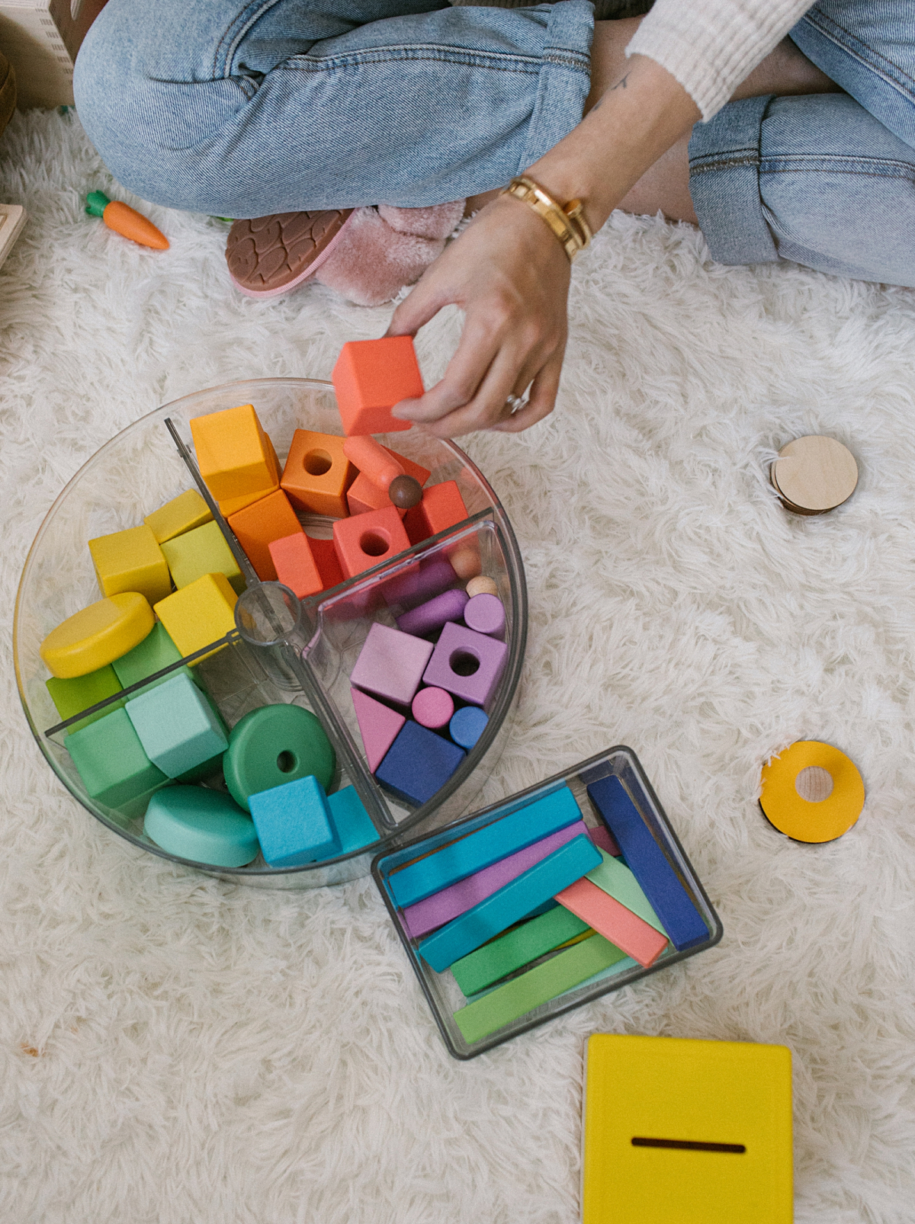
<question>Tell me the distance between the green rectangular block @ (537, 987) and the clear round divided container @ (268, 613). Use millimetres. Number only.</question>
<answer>244</answer>
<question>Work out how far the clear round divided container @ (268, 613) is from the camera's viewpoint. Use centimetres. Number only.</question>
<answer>64.7</answer>
